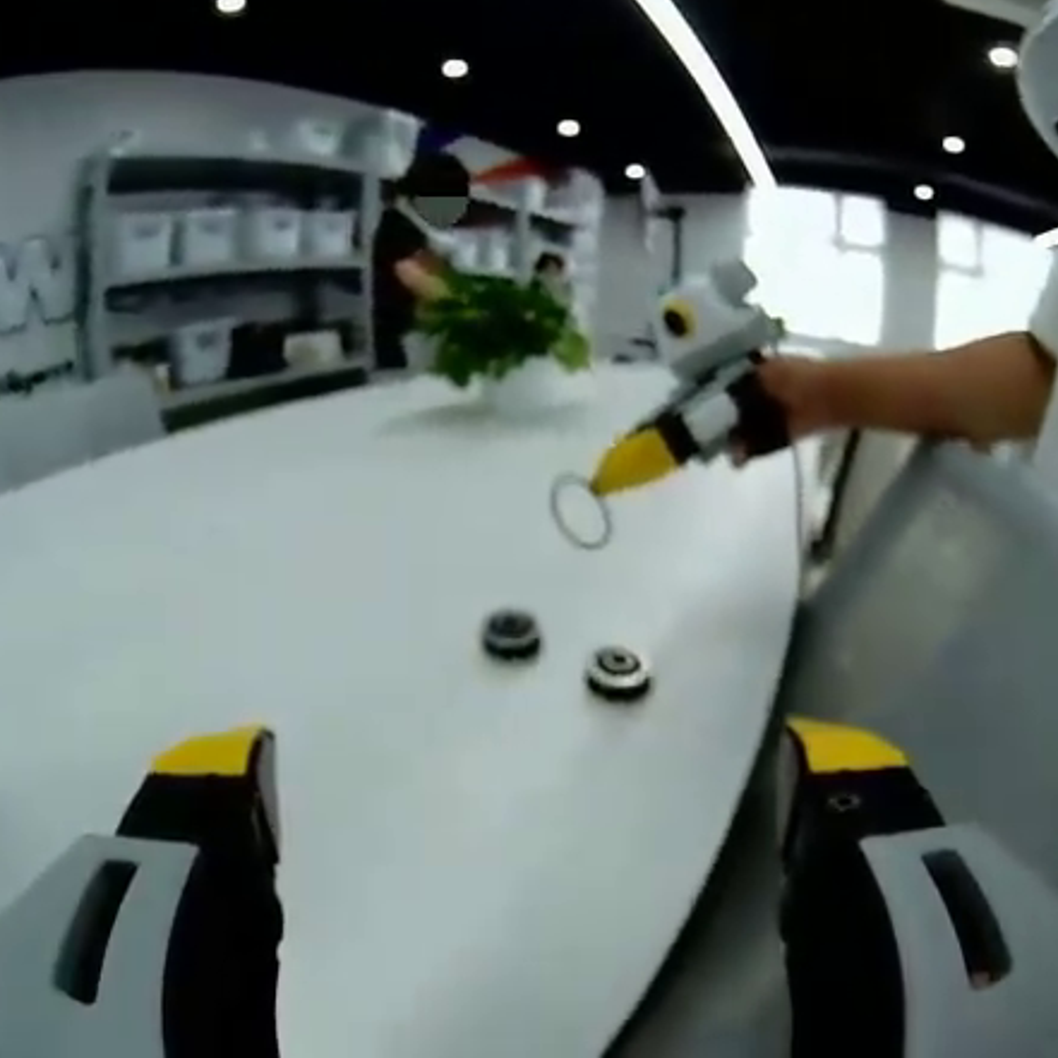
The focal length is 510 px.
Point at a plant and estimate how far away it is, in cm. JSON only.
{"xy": [493, 325], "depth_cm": 90.6}
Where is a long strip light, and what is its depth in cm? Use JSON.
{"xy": [749, 157], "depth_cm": 344.5}
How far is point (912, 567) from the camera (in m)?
0.273
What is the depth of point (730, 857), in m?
0.198
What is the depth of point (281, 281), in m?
2.536
